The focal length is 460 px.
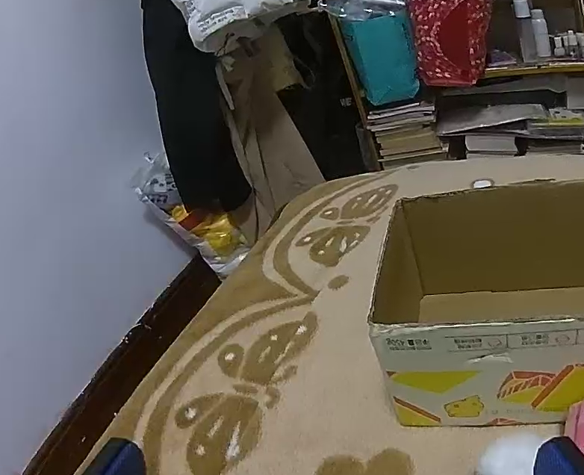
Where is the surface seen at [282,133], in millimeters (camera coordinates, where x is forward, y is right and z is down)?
(1283, -30, -295)

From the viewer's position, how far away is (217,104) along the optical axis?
46.59 inches

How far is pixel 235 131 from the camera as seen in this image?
1.245 metres

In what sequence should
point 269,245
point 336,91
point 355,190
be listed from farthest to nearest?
point 336,91
point 355,190
point 269,245

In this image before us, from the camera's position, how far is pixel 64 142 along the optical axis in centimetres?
111.8

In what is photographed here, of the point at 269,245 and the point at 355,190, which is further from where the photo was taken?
the point at 355,190

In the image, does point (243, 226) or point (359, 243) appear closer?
point (359, 243)

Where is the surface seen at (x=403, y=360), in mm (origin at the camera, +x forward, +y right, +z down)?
(267, 68, 74)

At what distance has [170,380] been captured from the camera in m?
0.475

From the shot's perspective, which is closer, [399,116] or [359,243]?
[359,243]

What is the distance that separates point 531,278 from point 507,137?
0.957 metres

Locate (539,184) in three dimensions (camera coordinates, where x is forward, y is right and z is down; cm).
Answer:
(32.0, 18.9, -4.7)

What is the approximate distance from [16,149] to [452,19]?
1109 millimetres

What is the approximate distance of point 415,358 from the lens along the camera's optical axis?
263 mm

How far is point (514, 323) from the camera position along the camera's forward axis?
222 millimetres

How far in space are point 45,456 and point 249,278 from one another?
0.863 metres

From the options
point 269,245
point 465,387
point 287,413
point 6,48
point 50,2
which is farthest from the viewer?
point 50,2

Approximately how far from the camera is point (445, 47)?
104.2 centimetres

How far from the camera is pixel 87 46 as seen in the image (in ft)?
3.783

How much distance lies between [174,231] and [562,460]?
1426mm

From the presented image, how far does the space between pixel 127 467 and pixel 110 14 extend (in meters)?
1.432

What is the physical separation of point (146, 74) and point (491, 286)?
1244 millimetres

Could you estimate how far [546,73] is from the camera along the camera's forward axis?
107.2 cm
